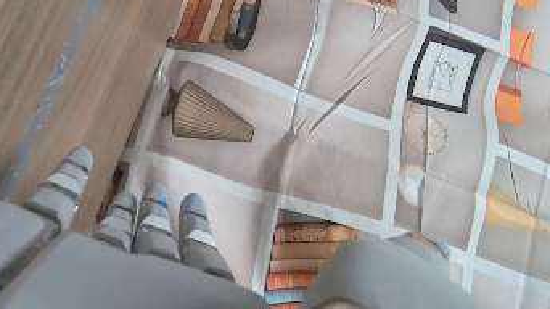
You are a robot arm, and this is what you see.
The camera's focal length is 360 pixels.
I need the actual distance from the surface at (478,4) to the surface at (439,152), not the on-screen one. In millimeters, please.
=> I'd say 254 mm.
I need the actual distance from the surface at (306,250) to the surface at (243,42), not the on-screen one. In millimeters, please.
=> I'd say 290 mm.
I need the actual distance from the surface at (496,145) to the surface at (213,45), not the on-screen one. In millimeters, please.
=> I'd say 447 mm.
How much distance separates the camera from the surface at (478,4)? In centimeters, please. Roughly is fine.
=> Around 68 cm.
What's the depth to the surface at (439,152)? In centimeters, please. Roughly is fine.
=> Estimated at 59 cm.
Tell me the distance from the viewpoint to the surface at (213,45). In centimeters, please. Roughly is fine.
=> Its depth is about 52 cm.
